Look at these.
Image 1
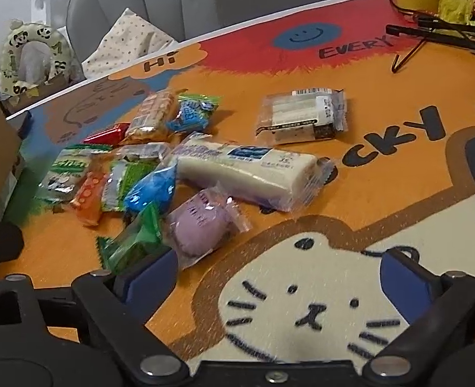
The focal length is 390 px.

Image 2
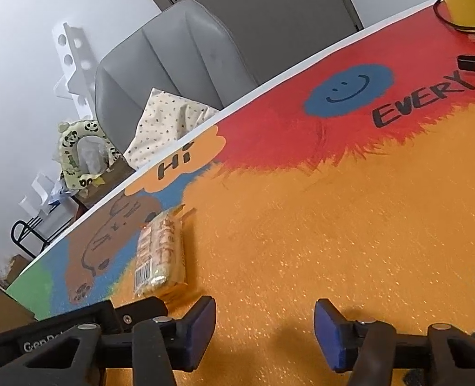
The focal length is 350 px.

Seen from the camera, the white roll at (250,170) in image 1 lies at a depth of twenty-seven centimetres.
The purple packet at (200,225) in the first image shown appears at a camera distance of twenty-five centimetres.
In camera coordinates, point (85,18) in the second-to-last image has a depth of ninety-nine centimetres.
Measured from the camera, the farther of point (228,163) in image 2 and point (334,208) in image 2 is point (228,163) in image 2.
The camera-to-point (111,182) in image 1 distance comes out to thirty centimetres.
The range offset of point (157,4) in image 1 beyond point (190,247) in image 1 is seventy-eight centimetres.
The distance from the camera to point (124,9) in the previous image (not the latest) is one hundred two centimetres.
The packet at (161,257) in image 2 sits twenty-four centimetres from the camera.
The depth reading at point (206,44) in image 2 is eighty-four centimetres.
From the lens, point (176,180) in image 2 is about thirty-eight centimetres away.
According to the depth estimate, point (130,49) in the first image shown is one hundred one centimetres from the camera.
